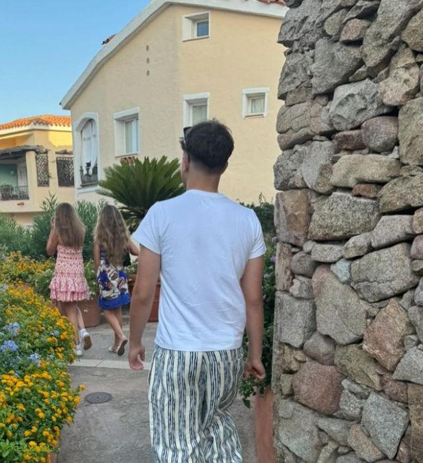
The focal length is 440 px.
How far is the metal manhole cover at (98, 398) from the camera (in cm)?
388.3
